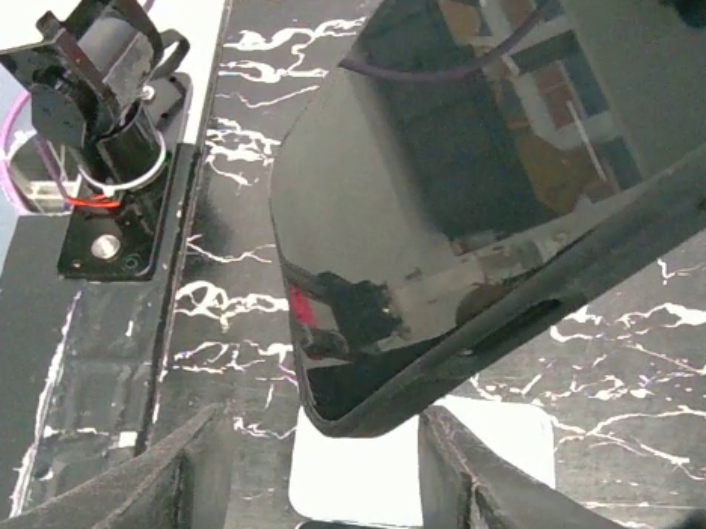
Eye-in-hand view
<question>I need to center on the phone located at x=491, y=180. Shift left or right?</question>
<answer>right</answer>
